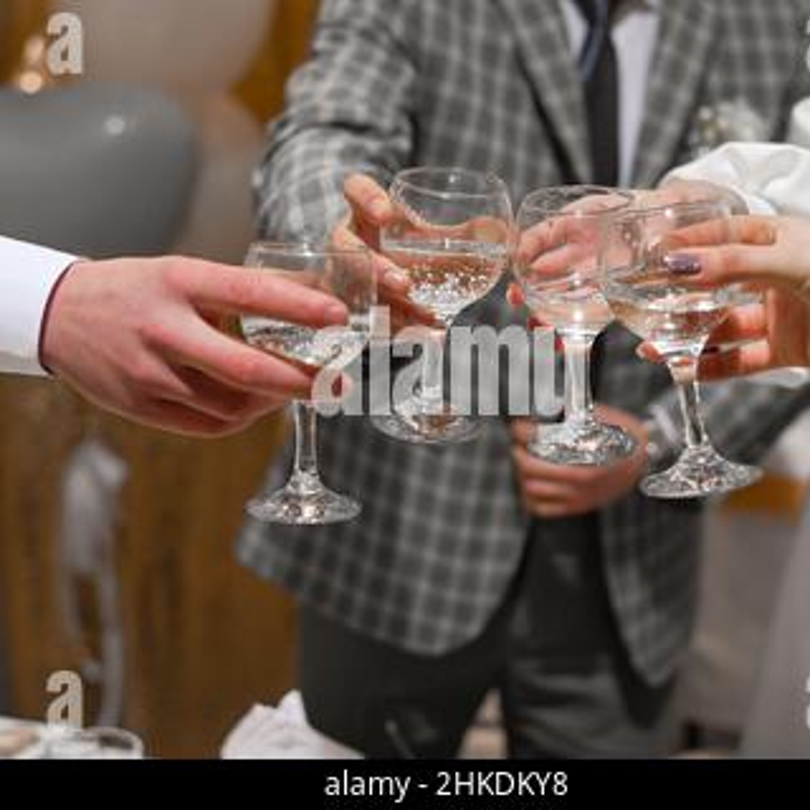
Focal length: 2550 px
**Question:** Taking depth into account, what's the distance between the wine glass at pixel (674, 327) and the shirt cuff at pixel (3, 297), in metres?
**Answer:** About 0.374 m apart.

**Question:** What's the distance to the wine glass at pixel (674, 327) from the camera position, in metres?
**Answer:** It's about 1.396 m away.

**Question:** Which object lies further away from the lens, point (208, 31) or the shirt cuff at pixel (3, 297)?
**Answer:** It's point (208, 31).

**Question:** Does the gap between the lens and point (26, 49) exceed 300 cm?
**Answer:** No.

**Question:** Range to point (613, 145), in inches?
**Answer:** 76.8 in, roughly.

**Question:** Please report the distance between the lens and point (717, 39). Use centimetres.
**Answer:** 198.6 cm, roughly.

